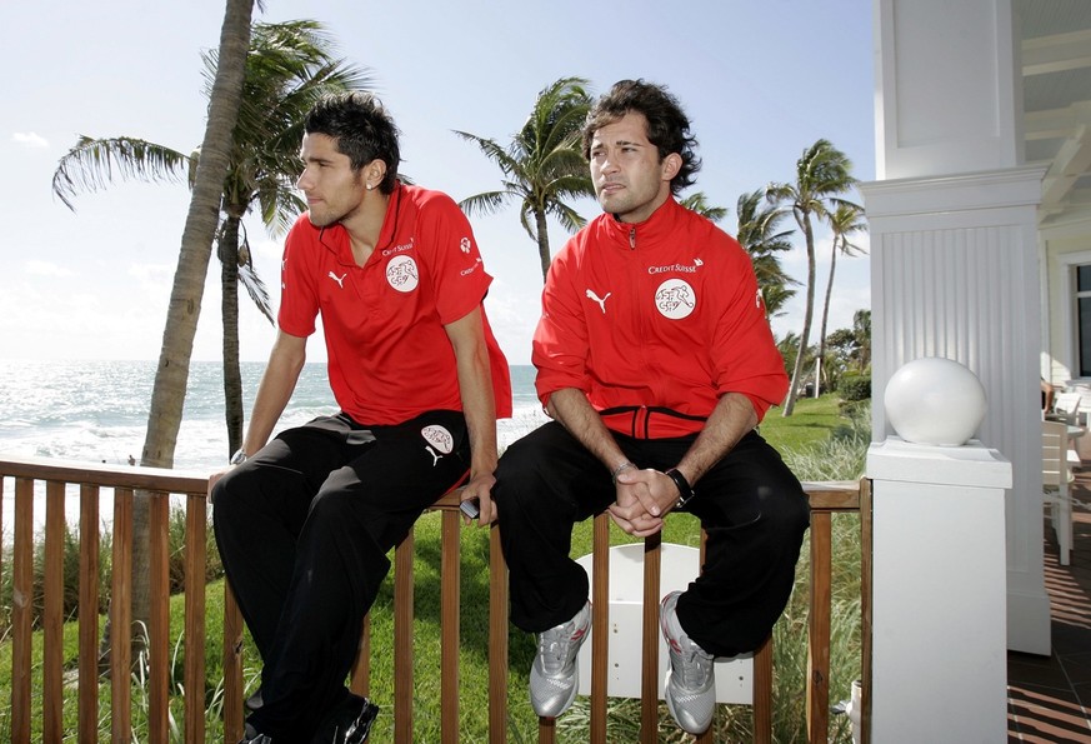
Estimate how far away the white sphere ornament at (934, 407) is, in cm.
157.4
